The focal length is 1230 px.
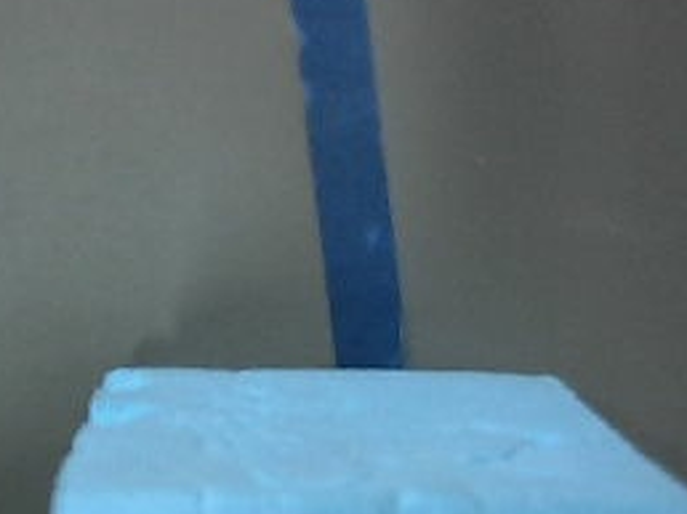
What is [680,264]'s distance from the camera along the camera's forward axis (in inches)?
6.82

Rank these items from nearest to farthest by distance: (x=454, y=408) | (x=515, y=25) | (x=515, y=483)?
(x=515, y=483)
(x=454, y=408)
(x=515, y=25)

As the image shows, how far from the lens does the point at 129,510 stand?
110 millimetres

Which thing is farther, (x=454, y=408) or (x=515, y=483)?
(x=454, y=408)

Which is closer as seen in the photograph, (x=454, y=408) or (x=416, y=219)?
(x=454, y=408)

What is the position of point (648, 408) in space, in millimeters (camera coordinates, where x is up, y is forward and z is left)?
(-21, 175, -42)

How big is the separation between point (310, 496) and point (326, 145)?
67 mm

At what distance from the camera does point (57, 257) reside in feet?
0.545

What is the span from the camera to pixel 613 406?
0.175m

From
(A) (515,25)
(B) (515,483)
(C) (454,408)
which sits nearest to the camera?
(B) (515,483)

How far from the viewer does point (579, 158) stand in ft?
0.559

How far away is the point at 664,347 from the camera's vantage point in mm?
174

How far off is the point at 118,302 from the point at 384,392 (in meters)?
0.041

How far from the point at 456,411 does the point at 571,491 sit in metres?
0.031

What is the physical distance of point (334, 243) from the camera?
0.554ft

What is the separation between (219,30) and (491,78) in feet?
0.121

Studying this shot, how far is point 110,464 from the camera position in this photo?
118 millimetres

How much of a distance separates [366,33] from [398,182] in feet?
0.066

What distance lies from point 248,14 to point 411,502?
78 mm

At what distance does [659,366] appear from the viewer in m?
0.174

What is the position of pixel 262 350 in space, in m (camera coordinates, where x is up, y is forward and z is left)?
(-0.013, 0.170, 0.011)

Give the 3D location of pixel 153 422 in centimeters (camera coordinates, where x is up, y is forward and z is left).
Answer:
(-1.8, 13.4, 2.1)
